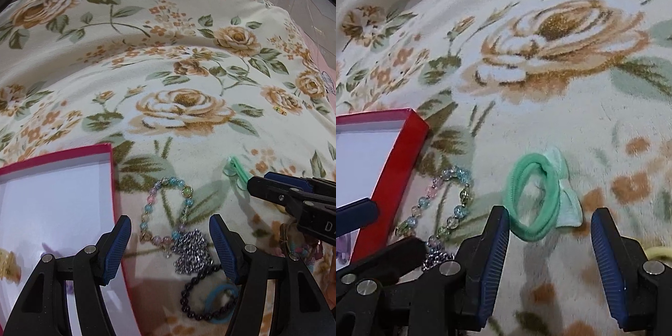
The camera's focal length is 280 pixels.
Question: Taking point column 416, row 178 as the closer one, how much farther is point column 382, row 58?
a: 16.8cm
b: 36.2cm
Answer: a

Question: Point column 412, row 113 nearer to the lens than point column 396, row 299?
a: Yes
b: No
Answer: b

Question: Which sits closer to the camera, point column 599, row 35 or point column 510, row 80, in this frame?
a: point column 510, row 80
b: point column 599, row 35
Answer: b

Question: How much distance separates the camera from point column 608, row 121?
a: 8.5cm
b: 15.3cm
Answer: b

